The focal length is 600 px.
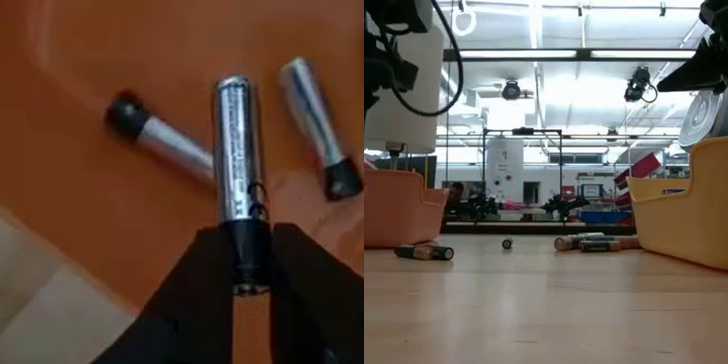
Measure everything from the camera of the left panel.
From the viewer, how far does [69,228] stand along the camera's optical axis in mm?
160

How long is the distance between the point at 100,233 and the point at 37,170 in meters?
0.027

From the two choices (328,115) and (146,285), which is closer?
(146,285)

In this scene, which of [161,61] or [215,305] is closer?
[215,305]

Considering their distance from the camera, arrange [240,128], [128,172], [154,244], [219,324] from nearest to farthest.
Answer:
[219,324] → [240,128] → [154,244] → [128,172]

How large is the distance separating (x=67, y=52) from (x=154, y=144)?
47 mm

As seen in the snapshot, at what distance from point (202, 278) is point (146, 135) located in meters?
0.127

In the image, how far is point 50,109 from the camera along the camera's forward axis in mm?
207

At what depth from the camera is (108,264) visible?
0.158 m

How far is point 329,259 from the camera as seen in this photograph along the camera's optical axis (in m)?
0.090

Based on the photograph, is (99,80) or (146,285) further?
(99,80)

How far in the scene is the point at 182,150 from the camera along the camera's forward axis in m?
0.206

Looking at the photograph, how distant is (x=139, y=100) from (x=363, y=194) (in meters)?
0.085

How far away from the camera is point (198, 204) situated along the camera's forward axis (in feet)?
0.704

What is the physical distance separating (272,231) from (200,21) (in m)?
0.123

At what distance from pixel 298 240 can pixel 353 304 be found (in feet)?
0.080

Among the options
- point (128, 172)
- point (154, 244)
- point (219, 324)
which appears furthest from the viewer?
point (128, 172)

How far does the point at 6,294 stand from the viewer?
0.248 m

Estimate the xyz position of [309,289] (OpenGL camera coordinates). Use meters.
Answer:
(0.017, -0.014, -0.079)

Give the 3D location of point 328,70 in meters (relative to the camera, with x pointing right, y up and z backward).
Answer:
(0.050, 0.038, -0.203)

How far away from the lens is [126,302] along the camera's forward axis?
0.149 metres

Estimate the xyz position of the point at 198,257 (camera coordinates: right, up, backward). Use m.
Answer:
(0.003, -0.011, -0.091)

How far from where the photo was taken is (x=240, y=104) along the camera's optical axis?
11.7 centimetres
